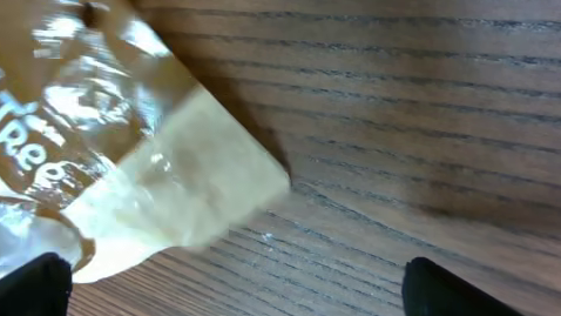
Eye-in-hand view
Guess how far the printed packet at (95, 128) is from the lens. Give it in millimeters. 123 millimeters
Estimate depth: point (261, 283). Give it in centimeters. 14.1 centimeters
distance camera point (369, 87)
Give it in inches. 4.3 inches
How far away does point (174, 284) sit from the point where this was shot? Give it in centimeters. 15.4 centimeters
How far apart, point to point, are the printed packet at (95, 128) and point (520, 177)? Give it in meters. 0.127 meters
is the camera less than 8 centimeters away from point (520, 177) Nope
